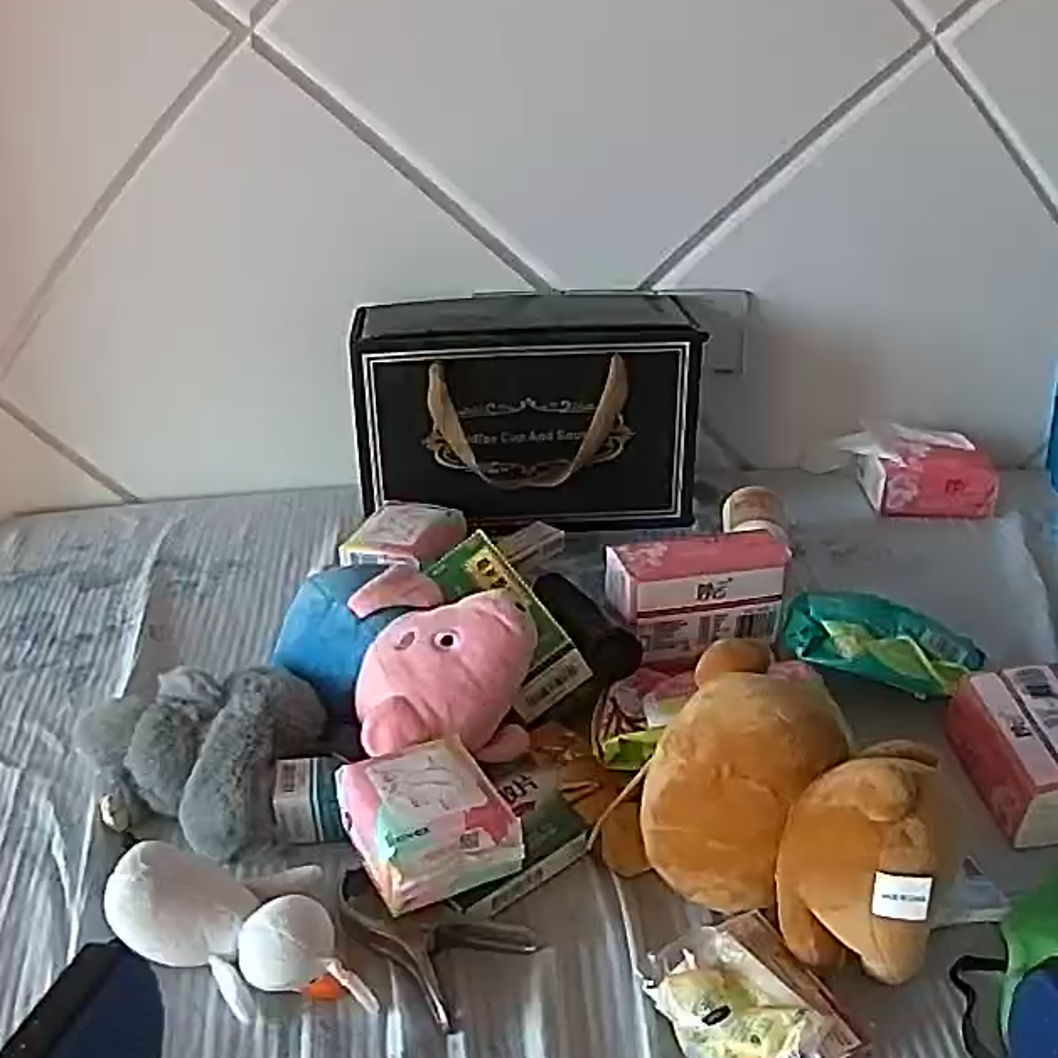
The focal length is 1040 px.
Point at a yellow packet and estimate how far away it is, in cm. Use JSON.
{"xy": [750, 1004], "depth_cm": 44.9}
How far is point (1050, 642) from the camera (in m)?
0.73
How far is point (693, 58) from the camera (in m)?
0.77
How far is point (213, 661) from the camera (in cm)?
72.0
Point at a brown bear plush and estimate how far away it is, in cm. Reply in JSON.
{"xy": [807, 821], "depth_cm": 45.7}
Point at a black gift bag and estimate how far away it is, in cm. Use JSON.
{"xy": [526, 415], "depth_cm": 81.0}
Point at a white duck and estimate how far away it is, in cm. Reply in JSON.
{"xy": [228, 920], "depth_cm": 48.7}
